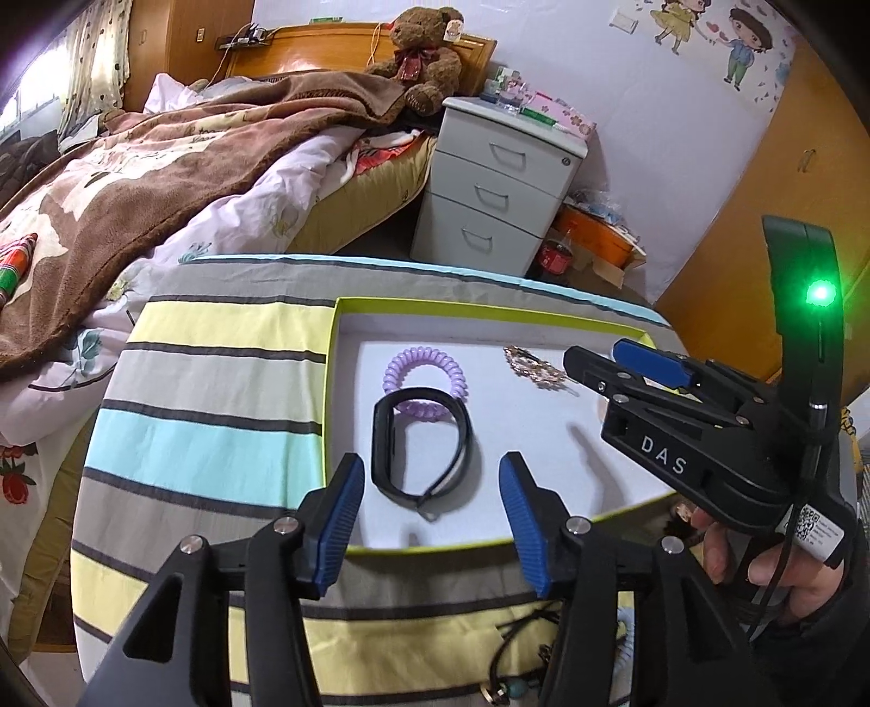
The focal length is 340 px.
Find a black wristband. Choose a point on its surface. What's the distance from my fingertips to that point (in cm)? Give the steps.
Where the fingertips would meet: pixel (429, 461), depth ~ 13.1 cm
Black wristband: pixel (385, 416), depth ~ 17.5 cm
Ahead = object depth - fingertip depth = 17.5 - 13.1 = 4.4 cm
Right of the fingertips ~ -2.3 cm
Down from the fingertips ~ -1.3 cm
Distance = sqrt(ahead**2 + right**2 + down**2) = sqrt(4.4**2 + (-2.3)**2 + (-1.3)**2) = 5.1 cm
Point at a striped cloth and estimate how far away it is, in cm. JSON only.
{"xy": [210, 428], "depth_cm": 16.6}
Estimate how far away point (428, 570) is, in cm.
15.3
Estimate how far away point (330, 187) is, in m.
0.59
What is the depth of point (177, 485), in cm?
14.1
